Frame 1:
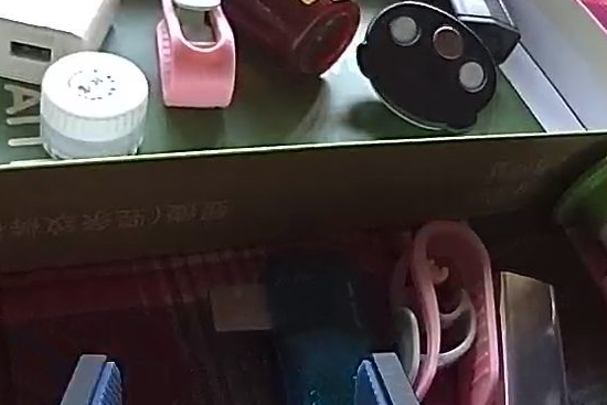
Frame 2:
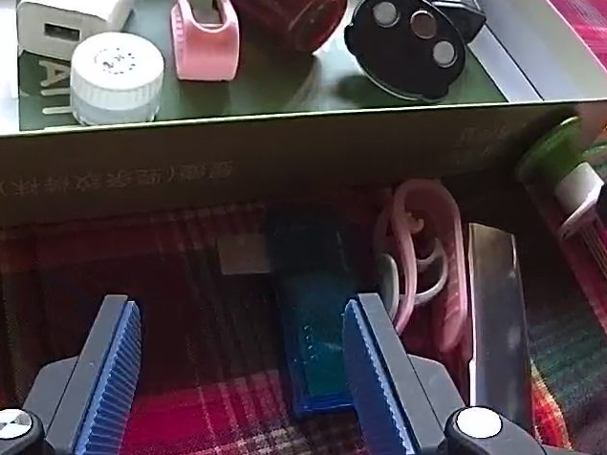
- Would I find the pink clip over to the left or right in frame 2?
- Left
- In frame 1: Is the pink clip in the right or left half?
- Left
